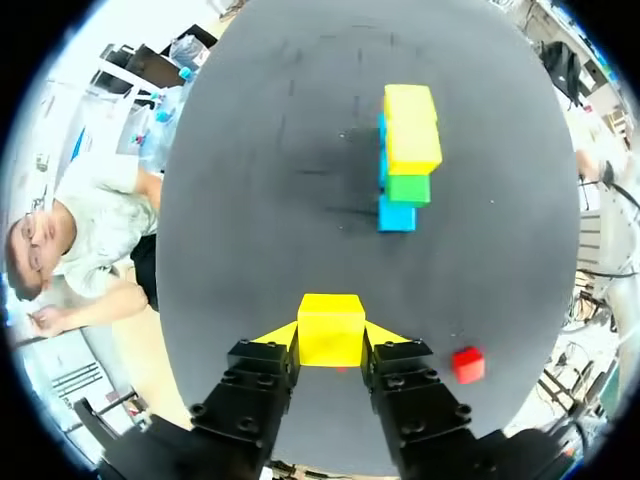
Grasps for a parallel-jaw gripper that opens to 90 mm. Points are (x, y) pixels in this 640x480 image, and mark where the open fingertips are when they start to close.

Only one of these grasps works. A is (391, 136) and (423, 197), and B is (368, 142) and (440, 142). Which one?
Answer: B

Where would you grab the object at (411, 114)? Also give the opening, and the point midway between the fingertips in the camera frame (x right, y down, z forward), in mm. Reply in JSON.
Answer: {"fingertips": [[370, 159], [442, 166]], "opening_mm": 55, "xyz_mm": [57, -60, 139]}

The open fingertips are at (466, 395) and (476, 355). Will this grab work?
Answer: No

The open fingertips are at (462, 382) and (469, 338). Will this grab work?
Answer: Yes

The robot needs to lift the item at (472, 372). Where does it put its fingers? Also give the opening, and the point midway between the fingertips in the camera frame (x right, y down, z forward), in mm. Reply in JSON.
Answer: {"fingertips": [[444, 369], [484, 355]], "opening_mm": 55, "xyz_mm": [160, 139, 180]}

